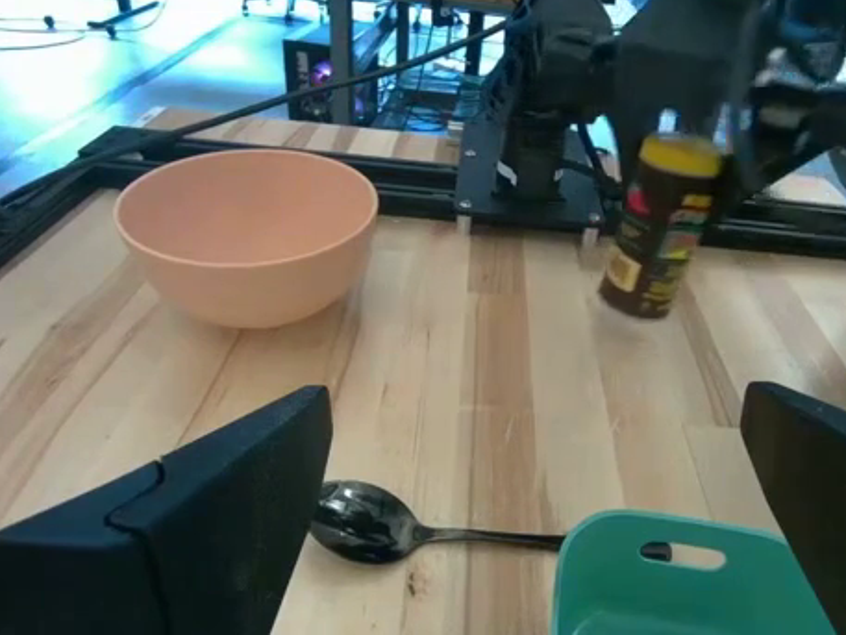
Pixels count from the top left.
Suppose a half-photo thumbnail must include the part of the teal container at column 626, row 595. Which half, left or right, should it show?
right
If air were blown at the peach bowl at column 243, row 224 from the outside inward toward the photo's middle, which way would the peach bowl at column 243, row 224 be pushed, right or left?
right
